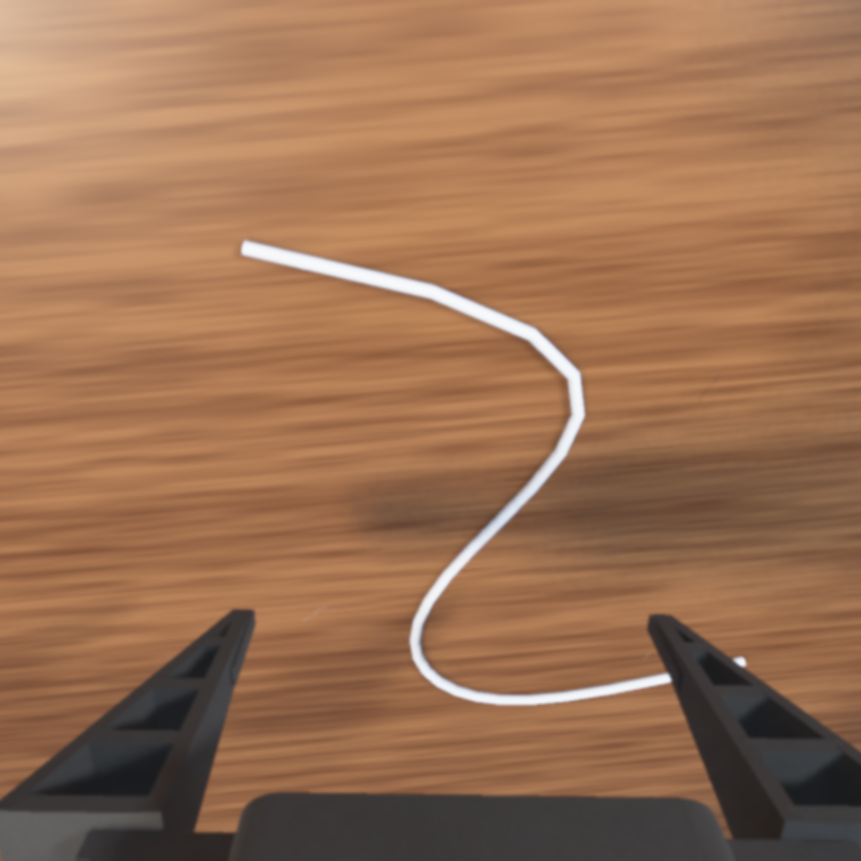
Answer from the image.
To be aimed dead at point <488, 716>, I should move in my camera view down.
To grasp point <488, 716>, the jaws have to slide right.
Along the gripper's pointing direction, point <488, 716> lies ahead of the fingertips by 0.072 m.
